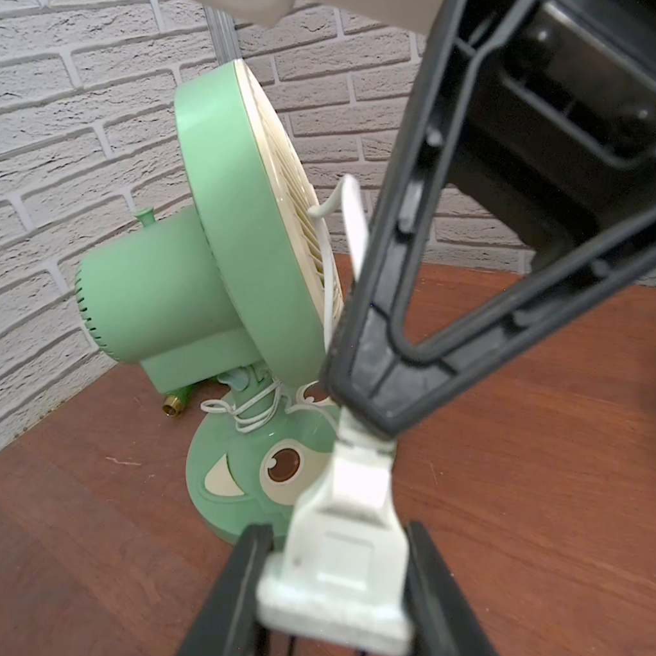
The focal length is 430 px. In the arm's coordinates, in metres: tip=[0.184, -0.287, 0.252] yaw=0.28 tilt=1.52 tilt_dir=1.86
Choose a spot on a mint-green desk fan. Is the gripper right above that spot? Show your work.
Mint-green desk fan: pixel (238, 214)
Going straight down, the gripper lands at: (338, 532)
Offset right in the picture ≈ -0.049 m
Offset up in the picture ≈ 0.158 m
Picture right, in the arm's axes = (cos(yaw), sin(yaw)) = (cos(0.28), sin(0.28)) = (0.961, 0.276)
Picture up, in the arm's axes = (-sin(yaw), cos(yaw)) = (-0.276, 0.961)
Move = offset right × picture right + offset up × picture up = -0.049 × (0.961, 0.276) + 0.158 × (-0.276, 0.961) = (-0.091, 0.138) m
New position = tip + move = (0.184, -0.287) + (-0.091, 0.138) = (0.093, -0.149) m
Length of the move = √((-0.091)² + 0.138²) = 0.165 m
Lined up (within 0.02 m)? 0.165 ≥ 0.02, so no
